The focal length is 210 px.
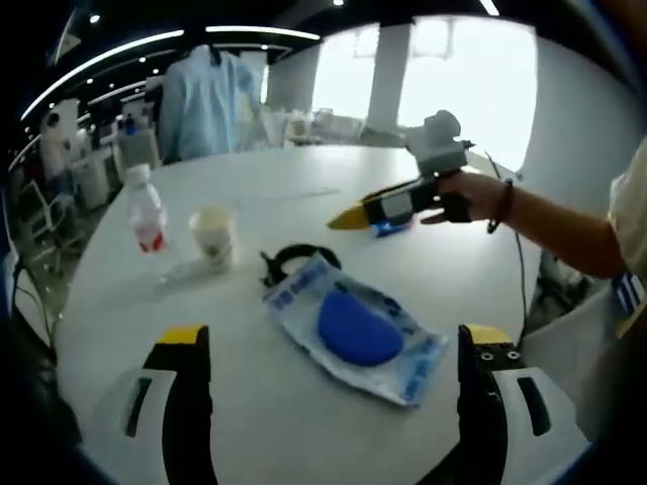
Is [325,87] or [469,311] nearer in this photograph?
[469,311]

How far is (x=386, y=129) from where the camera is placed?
233.5 cm

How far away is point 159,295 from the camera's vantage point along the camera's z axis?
22.9cm

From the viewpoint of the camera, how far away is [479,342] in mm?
76

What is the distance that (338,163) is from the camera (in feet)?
2.83

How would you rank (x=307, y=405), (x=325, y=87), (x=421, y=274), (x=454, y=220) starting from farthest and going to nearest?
(x=325, y=87), (x=421, y=274), (x=454, y=220), (x=307, y=405)

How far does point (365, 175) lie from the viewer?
0.76 metres

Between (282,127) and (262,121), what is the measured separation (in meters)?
0.23

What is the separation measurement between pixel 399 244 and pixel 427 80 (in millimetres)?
2667

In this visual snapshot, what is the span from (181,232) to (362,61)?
146.81 inches

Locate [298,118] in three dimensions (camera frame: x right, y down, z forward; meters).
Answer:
(-0.508, -1.797, 2.866)

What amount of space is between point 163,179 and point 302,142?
7.819 ft

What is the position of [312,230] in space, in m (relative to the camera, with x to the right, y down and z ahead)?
(-0.038, -0.013, 0.416)

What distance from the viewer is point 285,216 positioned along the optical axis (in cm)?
45.0

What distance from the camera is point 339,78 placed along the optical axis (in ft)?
10.19

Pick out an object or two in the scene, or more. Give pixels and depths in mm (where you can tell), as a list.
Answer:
- small blue packet (389, 229)
- red-labelled bottle (149, 212): 197 mm
- black cable coil (293, 261)
- paper cup (214, 235): 258 mm
- round white table (425, 292): 306 mm

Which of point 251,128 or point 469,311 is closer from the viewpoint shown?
point 469,311

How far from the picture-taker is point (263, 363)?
0.19m
